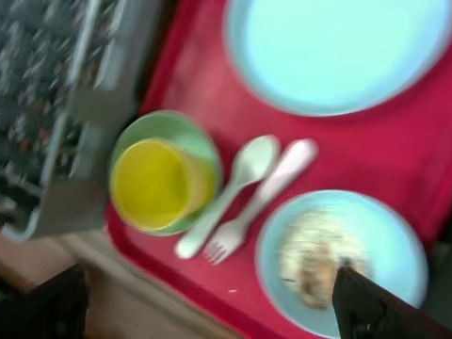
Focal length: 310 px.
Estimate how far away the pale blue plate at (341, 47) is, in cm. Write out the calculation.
Physical size: about 17.1 cm
Edge pixels: (231, 57), (436, 57)
Size in pixels = 436 - 231 = 205 px
Distance from the camera = focal length * physical size / size in pixels = 310 * 17.1 / 205 = 25.9 cm
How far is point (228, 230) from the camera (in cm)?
31.3
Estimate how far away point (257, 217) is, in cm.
30.9
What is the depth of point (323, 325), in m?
0.257
